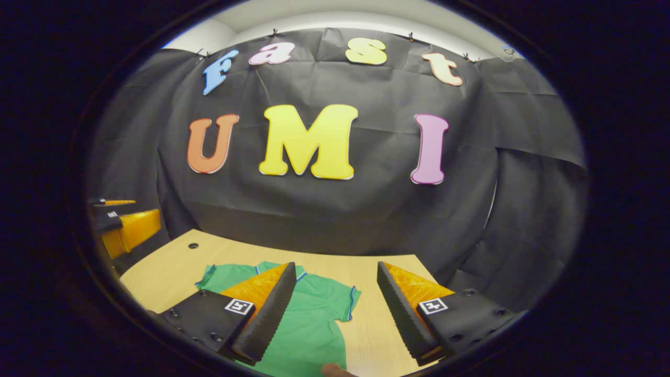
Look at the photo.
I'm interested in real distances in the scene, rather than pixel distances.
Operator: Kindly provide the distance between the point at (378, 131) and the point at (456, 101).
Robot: 489mm
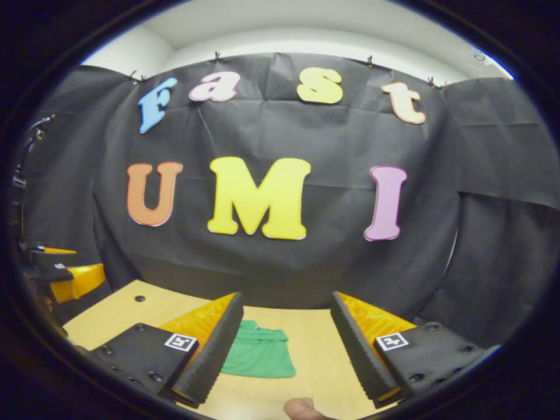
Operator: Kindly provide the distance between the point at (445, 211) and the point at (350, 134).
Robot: 580mm
